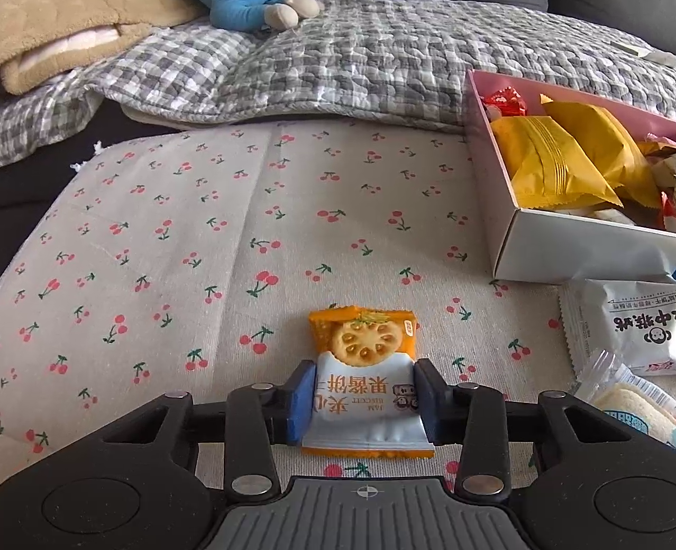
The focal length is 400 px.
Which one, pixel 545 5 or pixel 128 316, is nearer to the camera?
pixel 128 316

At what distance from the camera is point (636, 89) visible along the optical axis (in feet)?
0.970

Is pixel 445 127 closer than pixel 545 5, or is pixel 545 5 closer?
pixel 445 127

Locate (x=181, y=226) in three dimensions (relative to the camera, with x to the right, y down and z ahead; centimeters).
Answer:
(-10.4, -3.2, 24.6)

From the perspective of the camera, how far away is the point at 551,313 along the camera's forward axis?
0.184 m

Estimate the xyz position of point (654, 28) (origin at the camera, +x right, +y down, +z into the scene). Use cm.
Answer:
(72.5, -58.6, 56.1)

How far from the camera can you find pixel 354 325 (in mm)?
157

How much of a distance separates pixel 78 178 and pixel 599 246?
0.409 m

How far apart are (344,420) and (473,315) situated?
0.092m

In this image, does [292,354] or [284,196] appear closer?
[292,354]

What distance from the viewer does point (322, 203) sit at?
0.255 m

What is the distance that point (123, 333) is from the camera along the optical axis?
18.8cm

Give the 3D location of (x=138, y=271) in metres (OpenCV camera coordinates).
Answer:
(-0.122, -0.002, 0.219)

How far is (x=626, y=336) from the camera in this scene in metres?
0.143

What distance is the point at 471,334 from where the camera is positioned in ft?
0.592

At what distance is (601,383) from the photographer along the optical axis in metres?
0.131

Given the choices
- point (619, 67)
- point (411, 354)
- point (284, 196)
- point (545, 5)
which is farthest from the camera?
point (545, 5)

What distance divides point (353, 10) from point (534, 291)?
22.30 inches

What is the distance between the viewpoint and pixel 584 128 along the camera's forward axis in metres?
0.237

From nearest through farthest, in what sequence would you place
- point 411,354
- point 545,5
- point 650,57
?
1. point 411,354
2. point 650,57
3. point 545,5

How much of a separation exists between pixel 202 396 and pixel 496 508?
0.142 meters

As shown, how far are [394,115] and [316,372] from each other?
254mm

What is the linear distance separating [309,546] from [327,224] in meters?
0.206
